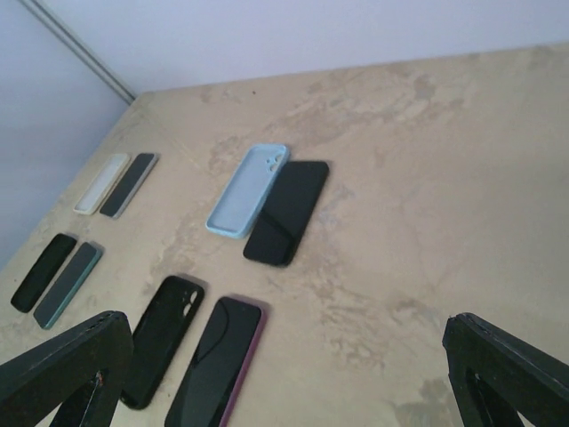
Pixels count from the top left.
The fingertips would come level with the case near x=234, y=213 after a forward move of 0.36 m.
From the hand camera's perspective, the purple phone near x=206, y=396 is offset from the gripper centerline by 0.24 m down.
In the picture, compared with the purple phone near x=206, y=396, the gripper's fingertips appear higher.
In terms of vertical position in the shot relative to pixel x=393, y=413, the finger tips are further up.
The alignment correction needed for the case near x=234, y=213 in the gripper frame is 0.07 m left and 0.14 m down.
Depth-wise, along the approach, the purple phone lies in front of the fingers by 0.16 m.
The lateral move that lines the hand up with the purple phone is 0.08 m left.
